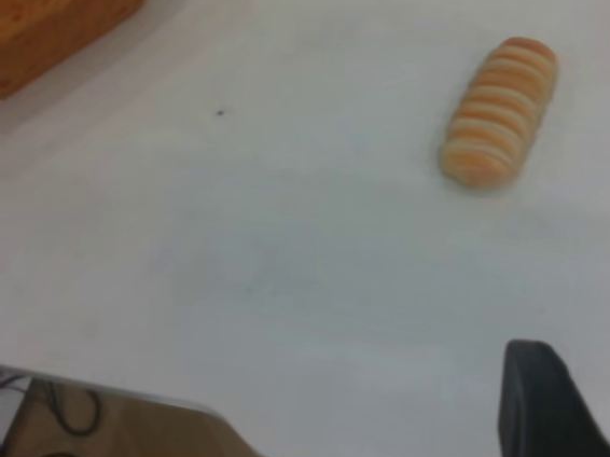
the bread grip opening: 62 mm
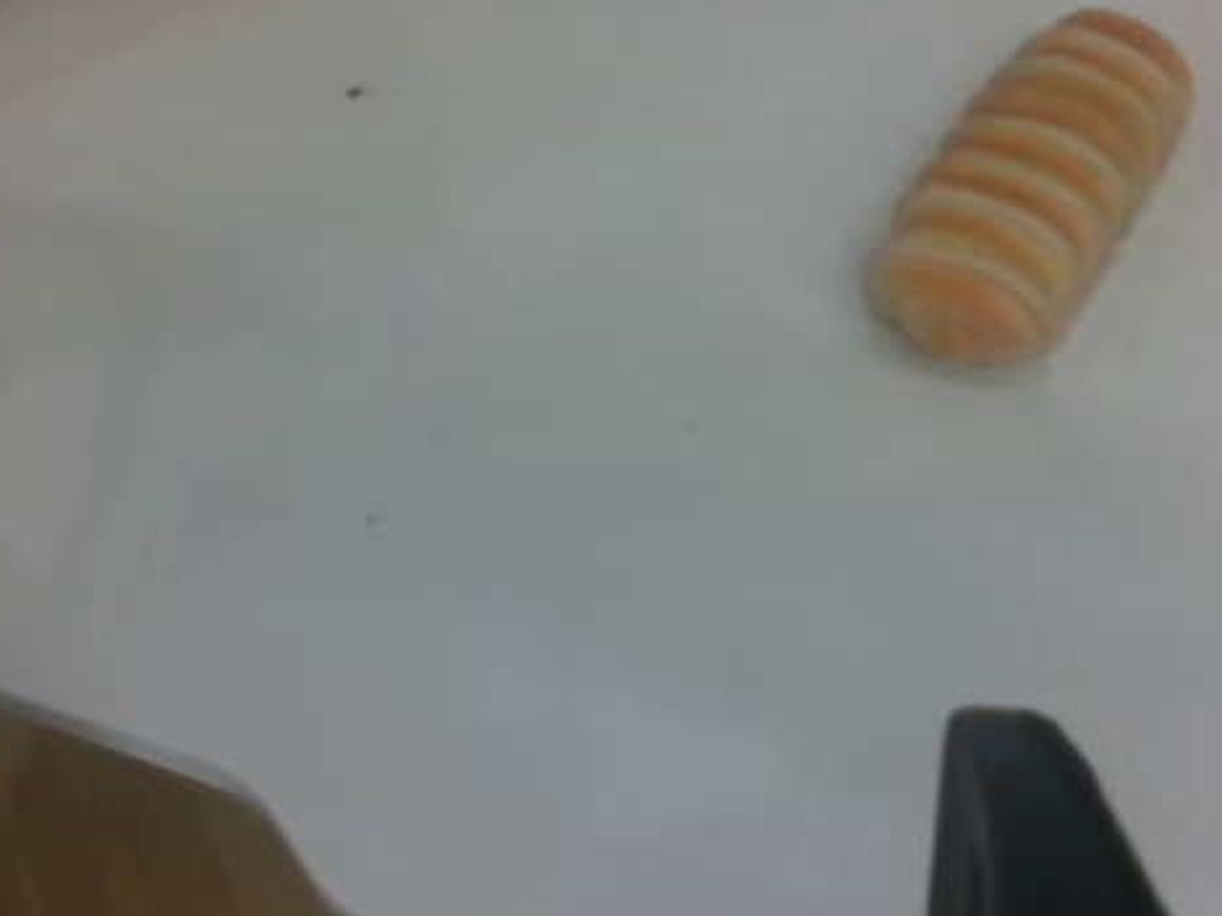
the long bread grip opening: 63 mm
